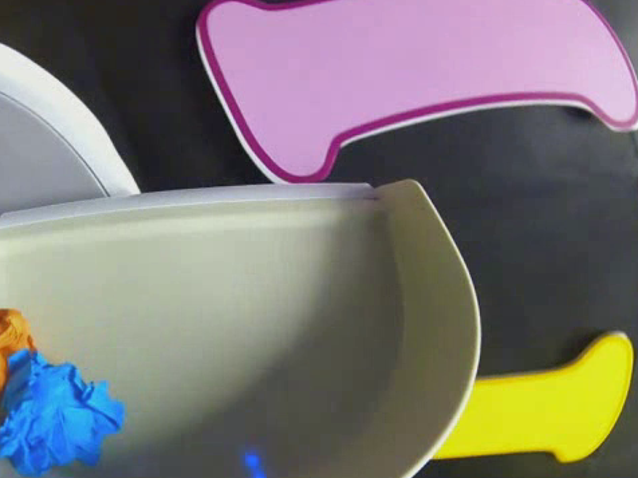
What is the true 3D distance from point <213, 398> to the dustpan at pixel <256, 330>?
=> 0.032 m.
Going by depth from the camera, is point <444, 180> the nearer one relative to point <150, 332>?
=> No.
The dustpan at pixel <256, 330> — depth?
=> 0.150 m.
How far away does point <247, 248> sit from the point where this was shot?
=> 0.162 m.
